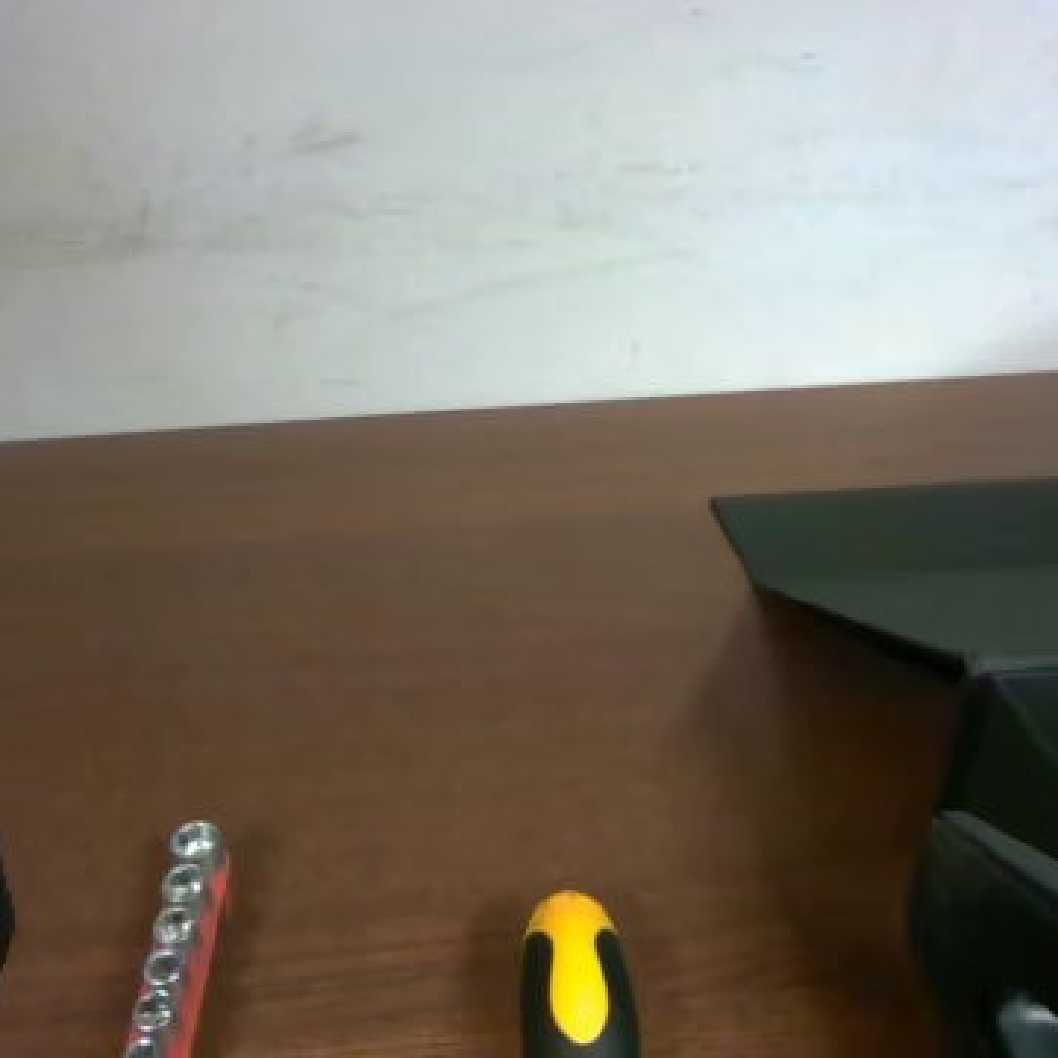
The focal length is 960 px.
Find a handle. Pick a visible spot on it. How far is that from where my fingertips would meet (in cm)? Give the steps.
Where the fingertips would meet: at (455, 869), depth ≈ 9.5 cm
Handle: at (574, 980), depth ≈ 23.4 cm
Forward = object depth − fingertip depth = 23.4 − 9.5 = 13.9 cm
Right of the fingertips ≈ 2.8 cm
Down from the fingertips ≈ 7.7 cm
Total distance = √(forward² + right² + down²) = √(13.9² + 2.8² + 7.7²) = 16.1 cm
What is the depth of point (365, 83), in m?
0.516
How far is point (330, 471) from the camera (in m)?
0.545
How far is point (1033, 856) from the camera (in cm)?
8.0
